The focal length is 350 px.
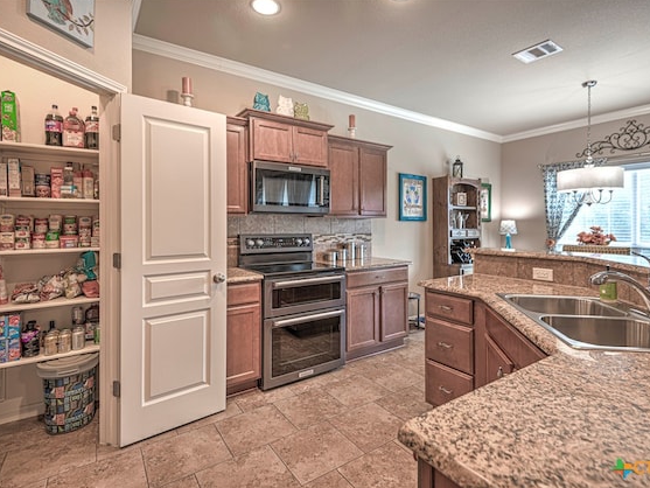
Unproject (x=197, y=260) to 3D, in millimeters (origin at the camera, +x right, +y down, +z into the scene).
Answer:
(-821, 109, 2310)

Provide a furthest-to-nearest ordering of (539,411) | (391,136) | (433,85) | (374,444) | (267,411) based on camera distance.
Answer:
1. (391,136)
2. (433,85)
3. (267,411)
4. (374,444)
5. (539,411)

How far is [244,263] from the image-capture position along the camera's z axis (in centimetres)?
317

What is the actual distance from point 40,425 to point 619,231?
6.29 m

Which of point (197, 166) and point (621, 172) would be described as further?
point (621, 172)

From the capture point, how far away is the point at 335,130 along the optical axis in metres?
3.86

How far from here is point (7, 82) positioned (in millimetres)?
2341

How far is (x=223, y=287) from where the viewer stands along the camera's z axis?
242 centimetres

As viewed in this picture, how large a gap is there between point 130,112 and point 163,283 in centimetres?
101

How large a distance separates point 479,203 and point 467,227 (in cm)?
38

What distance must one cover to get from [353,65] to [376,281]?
2.02 meters

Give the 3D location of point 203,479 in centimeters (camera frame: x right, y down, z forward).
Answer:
(-61, 118, 180)

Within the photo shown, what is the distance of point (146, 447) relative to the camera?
207 cm

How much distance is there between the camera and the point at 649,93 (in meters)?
3.73

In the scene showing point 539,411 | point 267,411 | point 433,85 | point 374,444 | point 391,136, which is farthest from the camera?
point 391,136

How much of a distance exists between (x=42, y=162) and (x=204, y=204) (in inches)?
44.9

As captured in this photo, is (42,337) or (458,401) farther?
(42,337)

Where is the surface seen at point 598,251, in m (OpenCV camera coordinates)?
(2.86, 0.08, 3.56)

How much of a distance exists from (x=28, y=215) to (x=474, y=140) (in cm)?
531

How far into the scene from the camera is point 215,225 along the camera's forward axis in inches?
94.0

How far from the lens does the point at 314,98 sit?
3738mm

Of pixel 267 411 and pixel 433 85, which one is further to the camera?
pixel 433 85

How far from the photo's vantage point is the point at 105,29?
1995mm
